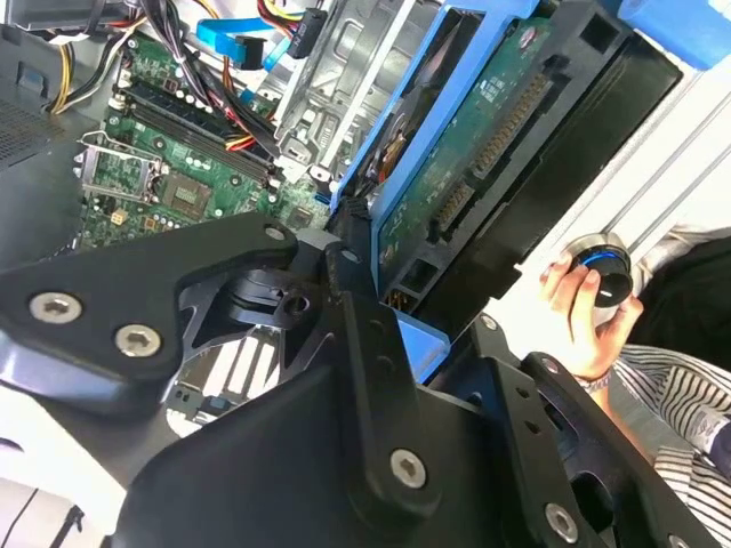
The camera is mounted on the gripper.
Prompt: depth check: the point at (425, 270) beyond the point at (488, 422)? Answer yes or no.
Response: yes

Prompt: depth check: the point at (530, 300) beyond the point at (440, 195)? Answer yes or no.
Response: yes

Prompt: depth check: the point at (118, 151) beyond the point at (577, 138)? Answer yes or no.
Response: yes

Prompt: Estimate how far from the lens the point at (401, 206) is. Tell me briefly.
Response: Looks like 0.139m.

